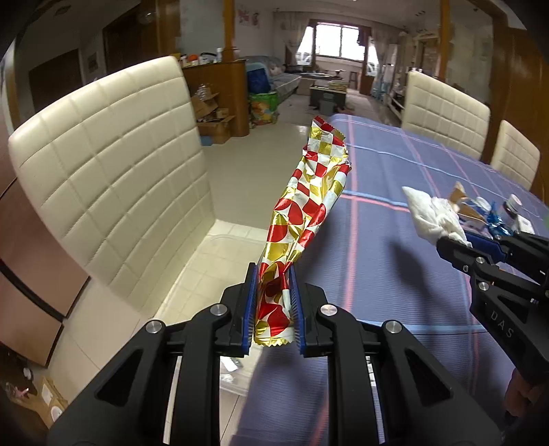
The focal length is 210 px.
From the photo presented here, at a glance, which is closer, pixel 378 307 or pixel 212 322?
pixel 212 322

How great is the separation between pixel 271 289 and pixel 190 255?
0.510m

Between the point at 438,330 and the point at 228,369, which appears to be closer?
the point at 438,330

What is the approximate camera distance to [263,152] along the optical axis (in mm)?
1959

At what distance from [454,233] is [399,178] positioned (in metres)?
0.214

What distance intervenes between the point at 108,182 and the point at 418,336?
1.520 feet

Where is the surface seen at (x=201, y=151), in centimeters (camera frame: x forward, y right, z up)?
(48.8, -18.0, 17.4)

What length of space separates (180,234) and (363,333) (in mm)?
515

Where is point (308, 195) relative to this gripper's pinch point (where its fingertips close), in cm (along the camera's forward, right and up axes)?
(3.4, 2.7, 5.5)

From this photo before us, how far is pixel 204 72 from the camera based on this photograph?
175.0 centimetres

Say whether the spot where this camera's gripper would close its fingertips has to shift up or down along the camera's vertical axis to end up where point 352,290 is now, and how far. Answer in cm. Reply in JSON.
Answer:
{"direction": "down", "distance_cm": 2.8}

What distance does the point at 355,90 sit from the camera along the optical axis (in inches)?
187.21

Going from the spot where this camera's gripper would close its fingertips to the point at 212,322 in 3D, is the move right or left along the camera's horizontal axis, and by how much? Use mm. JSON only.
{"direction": "left", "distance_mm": 22}

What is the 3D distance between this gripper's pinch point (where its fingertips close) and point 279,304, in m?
0.021

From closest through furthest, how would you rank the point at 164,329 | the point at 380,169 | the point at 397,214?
1. the point at 164,329
2. the point at 397,214
3. the point at 380,169

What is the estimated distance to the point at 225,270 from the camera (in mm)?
545

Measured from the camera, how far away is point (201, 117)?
192.8cm

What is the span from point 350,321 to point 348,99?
16.029 feet

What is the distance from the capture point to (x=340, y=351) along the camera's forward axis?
5.5 cm

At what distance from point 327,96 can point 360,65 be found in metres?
3.127

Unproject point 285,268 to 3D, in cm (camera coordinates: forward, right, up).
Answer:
(11.9, 0.6, -2.7)

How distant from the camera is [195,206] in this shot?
53.6cm

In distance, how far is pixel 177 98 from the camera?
365 mm

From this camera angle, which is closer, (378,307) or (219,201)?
(378,307)

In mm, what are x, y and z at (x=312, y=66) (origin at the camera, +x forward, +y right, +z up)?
(4572, 1056, 4195)

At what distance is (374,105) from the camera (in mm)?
3782

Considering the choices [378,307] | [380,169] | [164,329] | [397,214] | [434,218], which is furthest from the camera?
[380,169]
